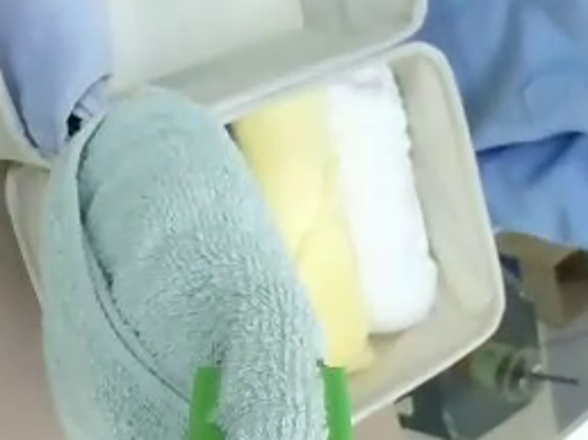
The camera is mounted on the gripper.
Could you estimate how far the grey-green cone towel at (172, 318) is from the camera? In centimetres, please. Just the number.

16.0

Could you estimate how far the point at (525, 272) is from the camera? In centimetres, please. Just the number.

192.9

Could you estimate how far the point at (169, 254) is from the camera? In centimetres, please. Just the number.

16.8

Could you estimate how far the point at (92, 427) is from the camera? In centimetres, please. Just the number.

17.1

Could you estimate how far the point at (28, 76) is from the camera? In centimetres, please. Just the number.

38.4

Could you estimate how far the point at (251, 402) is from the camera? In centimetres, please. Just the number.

13.0

